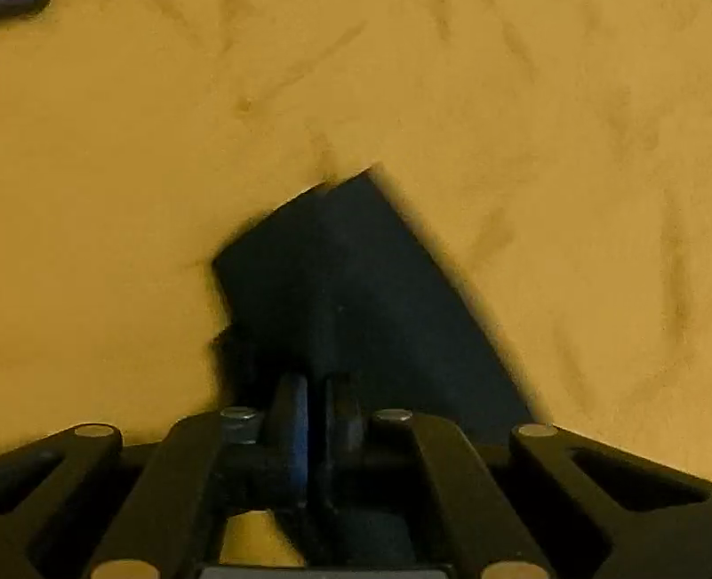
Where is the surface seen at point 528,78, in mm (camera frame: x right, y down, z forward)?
(101, -120, 366)

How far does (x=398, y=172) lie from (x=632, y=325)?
0.651ft

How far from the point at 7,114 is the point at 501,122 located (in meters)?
0.246

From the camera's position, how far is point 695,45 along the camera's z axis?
71.5cm

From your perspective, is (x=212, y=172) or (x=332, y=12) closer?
(x=212, y=172)

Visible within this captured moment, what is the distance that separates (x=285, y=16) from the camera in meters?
0.230

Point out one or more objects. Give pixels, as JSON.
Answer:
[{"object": "pants", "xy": [371, 291]}]

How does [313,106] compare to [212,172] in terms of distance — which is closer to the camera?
[212,172]

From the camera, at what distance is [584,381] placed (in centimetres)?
31.4

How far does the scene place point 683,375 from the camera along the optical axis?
0.409 meters

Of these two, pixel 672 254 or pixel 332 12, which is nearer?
pixel 332 12

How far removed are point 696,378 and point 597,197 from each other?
0.515 ft

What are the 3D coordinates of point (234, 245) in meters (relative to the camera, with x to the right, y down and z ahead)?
(-0.033, -0.012, 0.182)

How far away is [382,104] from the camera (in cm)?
25.7

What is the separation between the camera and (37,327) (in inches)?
5.73

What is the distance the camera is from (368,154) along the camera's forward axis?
0.242 meters

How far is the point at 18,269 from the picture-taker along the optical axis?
5.67 inches

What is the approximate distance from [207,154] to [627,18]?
497mm
